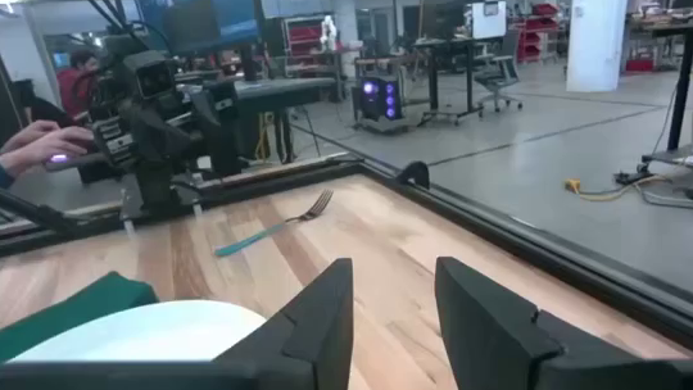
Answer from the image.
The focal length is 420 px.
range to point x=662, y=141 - 3.3 meters.
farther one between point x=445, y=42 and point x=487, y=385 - Point x=445, y=42.
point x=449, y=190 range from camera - 3.1 meters.
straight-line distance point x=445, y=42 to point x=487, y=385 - 4.8 meters.
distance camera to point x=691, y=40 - 2.5 meters.
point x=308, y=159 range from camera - 0.9 meters.
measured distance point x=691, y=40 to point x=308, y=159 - 2.9 meters.
